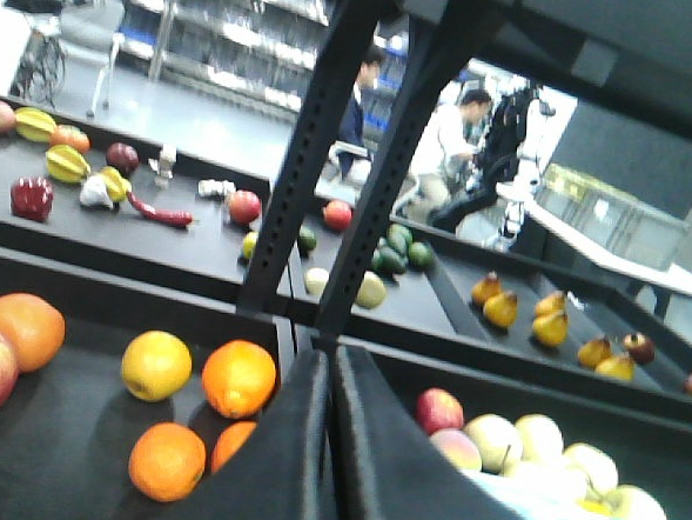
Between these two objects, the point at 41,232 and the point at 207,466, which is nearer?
the point at 207,466

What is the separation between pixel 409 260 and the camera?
5.296ft

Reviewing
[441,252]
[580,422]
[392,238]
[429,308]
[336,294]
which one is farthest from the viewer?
[441,252]

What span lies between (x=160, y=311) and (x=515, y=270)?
1277 millimetres

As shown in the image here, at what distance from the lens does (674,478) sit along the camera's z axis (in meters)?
1.054

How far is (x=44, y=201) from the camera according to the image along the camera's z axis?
1.041m

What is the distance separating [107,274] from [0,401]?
0.347m

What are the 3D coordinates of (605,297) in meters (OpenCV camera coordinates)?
(0.848, 0.121, 1.942)

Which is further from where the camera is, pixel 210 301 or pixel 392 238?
pixel 392 238

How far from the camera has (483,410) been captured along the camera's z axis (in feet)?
3.280

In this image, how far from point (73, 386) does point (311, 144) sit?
0.440 m

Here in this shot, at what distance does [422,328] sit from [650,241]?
1.853 meters

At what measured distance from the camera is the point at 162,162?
4.775ft

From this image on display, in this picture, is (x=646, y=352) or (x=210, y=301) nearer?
(x=210, y=301)

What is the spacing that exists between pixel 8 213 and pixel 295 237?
0.564 metres

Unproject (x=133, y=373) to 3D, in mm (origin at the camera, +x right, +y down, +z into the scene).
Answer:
(-258, 137, 704)

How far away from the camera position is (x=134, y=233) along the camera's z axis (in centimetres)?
116.8

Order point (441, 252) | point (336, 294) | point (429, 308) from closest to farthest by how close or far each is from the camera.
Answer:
point (336, 294), point (429, 308), point (441, 252)

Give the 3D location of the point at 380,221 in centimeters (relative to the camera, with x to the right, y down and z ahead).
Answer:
(5.0, -5.7, 86.7)

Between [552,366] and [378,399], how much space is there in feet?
3.647

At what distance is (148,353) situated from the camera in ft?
2.318

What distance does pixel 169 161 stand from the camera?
146.1 centimetres

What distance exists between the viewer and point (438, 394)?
0.876 m
